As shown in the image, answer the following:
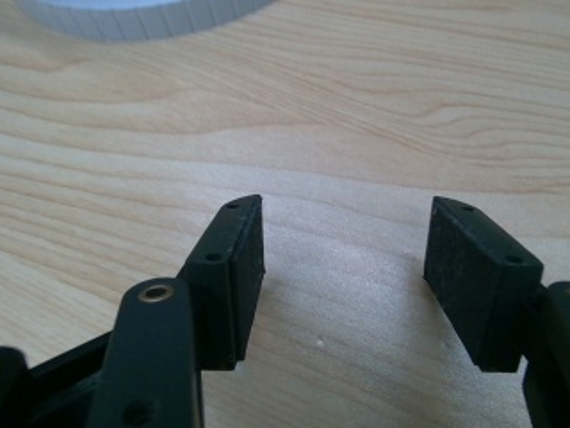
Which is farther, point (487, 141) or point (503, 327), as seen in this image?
point (487, 141)

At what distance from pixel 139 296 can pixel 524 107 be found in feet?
0.473

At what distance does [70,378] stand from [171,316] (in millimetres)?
21

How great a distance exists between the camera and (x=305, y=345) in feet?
0.339

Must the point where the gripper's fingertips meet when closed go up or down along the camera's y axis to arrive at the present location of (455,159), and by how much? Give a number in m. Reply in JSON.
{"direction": "up", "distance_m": 0.027}

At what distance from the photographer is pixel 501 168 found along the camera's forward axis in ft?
0.411

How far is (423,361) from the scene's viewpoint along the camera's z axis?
98 mm

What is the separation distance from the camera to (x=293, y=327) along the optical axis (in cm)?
10.6

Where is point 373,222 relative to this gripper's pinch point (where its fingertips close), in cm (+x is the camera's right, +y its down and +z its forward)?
(1.0, -0.6, 0.8)

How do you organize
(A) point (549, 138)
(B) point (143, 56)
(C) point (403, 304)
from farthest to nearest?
(B) point (143, 56)
(A) point (549, 138)
(C) point (403, 304)

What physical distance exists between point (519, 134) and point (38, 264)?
6.51 inches

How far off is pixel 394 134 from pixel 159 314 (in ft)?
0.343

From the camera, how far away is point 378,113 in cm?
14.2

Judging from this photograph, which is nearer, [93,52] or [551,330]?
[551,330]

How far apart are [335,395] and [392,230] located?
0.050 meters

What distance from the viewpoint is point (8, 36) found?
18.7 cm

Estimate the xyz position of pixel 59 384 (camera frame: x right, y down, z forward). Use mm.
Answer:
(-36, 27, 65)

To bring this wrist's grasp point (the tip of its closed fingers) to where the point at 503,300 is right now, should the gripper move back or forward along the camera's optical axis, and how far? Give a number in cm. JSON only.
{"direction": "back", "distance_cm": 4.3}

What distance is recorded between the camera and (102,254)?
123 mm

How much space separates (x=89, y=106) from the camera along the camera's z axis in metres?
0.158

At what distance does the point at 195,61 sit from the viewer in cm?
16.6

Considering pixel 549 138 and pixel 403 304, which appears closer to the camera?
pixel 403 304

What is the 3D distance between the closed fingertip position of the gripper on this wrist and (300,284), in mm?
18

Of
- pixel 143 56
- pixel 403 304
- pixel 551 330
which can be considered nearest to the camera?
pixel 551 330

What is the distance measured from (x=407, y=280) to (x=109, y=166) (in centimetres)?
10.8

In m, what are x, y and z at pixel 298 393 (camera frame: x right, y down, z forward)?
(0.004, 0.046, 0.098)

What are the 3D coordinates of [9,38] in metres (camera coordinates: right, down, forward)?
(-0.125, -0.080, 0.186)
